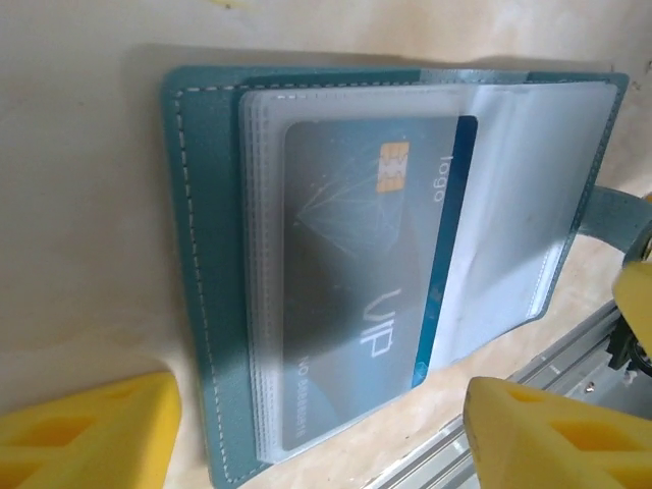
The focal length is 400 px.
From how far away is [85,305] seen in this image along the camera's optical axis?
0.074 m

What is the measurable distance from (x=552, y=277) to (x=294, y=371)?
0.420ft

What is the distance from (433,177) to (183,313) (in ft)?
0.218

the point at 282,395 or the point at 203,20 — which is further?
the point at 282,395

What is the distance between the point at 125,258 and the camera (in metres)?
0.075

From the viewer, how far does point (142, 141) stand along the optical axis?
69 mm

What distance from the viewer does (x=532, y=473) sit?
0.217 ft

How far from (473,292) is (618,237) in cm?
7.2

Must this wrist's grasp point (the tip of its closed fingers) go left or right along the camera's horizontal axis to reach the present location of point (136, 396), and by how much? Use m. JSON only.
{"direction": "left", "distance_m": 0.036}

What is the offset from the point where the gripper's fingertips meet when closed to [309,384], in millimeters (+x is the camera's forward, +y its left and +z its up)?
(10, 3, -1)

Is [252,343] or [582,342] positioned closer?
[252,343]

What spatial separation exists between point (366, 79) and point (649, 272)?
110 mm

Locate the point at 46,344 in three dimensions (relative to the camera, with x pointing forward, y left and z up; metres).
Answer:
(0.073, 0.051, -0.018)

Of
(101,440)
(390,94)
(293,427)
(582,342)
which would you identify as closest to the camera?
(101,440)

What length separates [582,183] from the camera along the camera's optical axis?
14.9 cm

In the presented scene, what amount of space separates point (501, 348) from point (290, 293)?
142 mm

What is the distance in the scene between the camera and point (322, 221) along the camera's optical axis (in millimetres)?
85

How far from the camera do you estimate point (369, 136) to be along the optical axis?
0.273 feet

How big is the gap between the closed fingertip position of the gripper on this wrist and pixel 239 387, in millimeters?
20

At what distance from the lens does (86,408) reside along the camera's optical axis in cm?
7.2

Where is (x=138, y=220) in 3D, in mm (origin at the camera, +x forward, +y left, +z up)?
(74, 33, 5)

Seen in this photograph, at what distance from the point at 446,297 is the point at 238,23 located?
94mm

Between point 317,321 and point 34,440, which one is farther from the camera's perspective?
point 317,321

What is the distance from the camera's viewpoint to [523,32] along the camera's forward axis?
0.110 m

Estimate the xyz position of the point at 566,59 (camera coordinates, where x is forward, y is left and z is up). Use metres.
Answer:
(0.126, -0.079, 0.060)

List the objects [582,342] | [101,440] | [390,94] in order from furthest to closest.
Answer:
[582,342] → [390,94] → [101,440]

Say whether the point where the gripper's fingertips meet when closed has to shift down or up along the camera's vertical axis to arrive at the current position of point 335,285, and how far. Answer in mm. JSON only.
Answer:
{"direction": "up", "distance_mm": 25}
